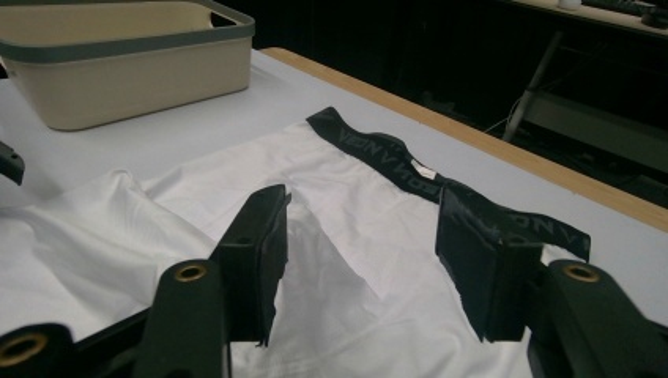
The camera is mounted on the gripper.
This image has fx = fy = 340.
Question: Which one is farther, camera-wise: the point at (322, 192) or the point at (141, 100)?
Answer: The point at (141, 100).

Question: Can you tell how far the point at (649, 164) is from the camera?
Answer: About 140.6 centimeters.

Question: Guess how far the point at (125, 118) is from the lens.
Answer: About 38.7 centimeters.

